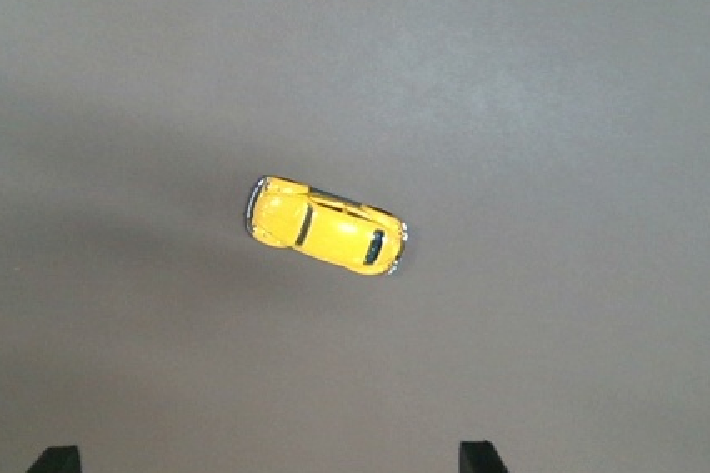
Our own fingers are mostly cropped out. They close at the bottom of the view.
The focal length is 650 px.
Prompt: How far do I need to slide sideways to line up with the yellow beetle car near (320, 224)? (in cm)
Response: Maybe 1.7 cm to the right.

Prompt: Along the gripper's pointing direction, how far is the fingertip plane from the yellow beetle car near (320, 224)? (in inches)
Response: 10.5 in ahead.

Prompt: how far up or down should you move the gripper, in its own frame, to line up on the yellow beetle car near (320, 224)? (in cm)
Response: Shift 2.5 cm up.

